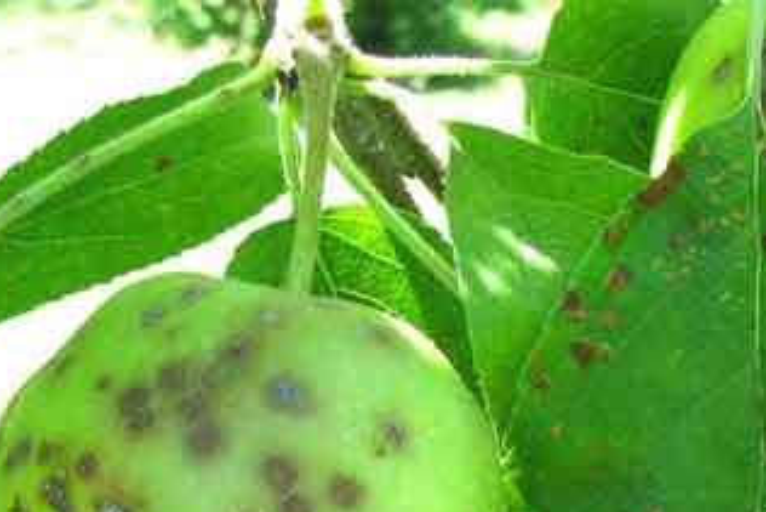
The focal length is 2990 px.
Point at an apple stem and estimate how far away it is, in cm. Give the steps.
Pixel: (313, 156)
Edge pixels: (301, 292), (321, 44)
Span in pixels = sqrt((321 - 301)^2 + (292 - 44)^2) = 249 px
True span ≈ 2.5 cm
Distance = focal length * true span / span in pixels = 2990 * 2.5 / 249 = 30.0 cm
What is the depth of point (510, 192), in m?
0.306
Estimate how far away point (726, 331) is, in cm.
28.4
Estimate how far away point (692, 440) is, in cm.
28.2
